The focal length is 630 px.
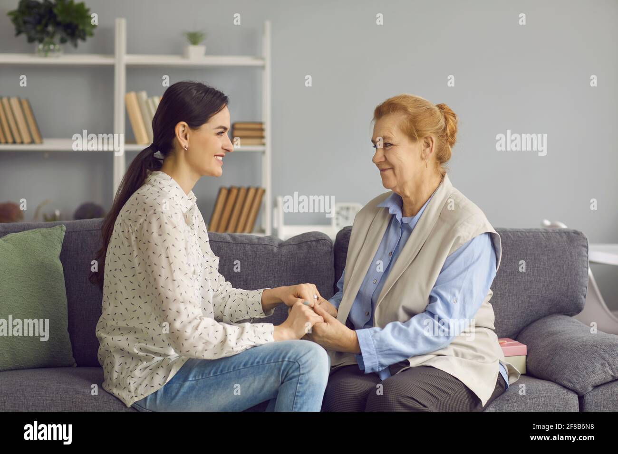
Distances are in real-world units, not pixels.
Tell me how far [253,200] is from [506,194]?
1565 mm

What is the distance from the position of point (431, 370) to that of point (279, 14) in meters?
2.81

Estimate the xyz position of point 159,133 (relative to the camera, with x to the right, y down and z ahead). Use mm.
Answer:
(-390, -244, 1640)

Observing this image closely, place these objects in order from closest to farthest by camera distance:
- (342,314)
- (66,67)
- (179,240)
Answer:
(179,240) → (342,314) → (66,67)

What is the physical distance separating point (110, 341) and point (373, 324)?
27.3 inches

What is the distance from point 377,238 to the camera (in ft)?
6.09

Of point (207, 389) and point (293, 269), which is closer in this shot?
point (207, 389)

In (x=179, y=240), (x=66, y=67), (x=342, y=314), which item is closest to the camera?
(x=179, y=240)

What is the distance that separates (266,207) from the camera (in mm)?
3641

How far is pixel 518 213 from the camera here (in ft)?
12.8

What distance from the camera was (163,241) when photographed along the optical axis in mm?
1399

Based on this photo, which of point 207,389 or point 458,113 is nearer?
point 207,389

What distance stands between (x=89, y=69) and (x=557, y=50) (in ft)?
9.38

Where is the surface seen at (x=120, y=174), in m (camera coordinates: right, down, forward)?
(-1.07, -0.29, 3.55)

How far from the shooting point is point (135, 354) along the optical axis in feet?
4.86

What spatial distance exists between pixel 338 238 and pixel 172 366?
2.76ft

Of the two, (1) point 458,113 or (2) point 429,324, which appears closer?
(2) point 429,324

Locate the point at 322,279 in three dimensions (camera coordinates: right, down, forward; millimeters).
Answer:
(43, 170, 2051)

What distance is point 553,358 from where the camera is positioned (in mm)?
1802

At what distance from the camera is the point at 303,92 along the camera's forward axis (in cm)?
385

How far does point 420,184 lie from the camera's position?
183 centimetres

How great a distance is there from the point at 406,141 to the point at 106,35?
2617 mm
